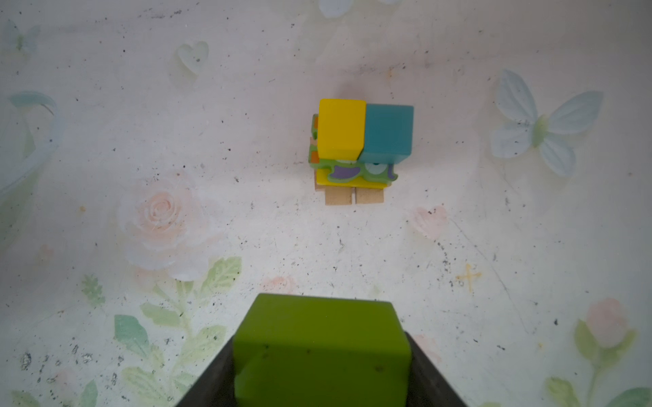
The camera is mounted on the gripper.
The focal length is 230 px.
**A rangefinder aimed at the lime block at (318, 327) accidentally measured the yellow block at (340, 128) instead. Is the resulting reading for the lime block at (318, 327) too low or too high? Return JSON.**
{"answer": "too high"}

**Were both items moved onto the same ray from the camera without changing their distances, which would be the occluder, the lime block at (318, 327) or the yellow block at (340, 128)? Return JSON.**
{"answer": "the lime block"}

